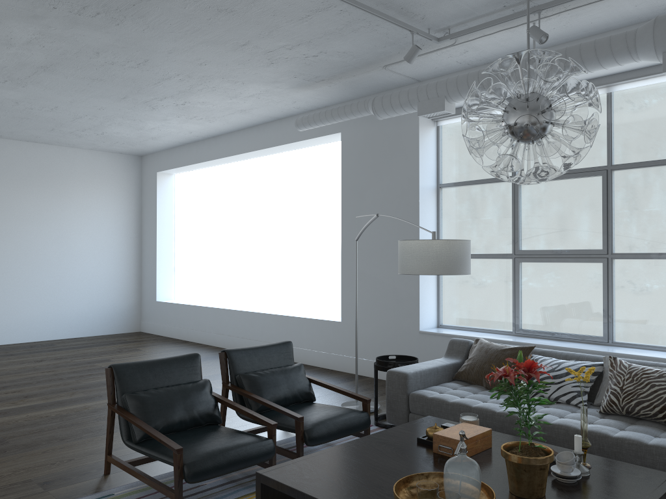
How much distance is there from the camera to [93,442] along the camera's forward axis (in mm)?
4244

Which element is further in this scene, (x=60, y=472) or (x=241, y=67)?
(x=241, y=67)

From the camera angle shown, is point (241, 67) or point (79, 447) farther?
point (241, 67)

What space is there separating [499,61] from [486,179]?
12.2 ft

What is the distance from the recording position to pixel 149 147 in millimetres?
9785

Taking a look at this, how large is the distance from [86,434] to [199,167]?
19.4 feet

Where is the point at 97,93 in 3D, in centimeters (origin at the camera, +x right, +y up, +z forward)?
(-266, 177, 653)

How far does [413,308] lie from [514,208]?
1461 mm

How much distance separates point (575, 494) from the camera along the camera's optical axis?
2.34m

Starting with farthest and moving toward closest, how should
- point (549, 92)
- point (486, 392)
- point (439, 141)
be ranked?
1. point (439, 141)
2. point (486, 392)
3. point (549, 92)

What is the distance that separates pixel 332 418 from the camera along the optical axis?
3778 millimetres

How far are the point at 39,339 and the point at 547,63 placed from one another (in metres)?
9.34

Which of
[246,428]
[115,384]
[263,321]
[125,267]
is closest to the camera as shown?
[115,384]

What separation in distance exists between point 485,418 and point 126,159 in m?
8.66

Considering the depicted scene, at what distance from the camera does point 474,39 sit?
4906 millimetres

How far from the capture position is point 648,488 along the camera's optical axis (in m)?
2.39

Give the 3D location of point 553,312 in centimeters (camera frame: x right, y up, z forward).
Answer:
(653, -188, 1711)

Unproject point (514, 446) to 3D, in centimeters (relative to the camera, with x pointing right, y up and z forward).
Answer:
(77, -84, 245)

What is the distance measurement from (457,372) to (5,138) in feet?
26.3

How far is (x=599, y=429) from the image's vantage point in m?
3.22

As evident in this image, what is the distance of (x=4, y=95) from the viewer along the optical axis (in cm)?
663

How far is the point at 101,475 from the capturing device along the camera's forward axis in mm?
3600

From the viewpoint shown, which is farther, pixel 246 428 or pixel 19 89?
pixel 19 89
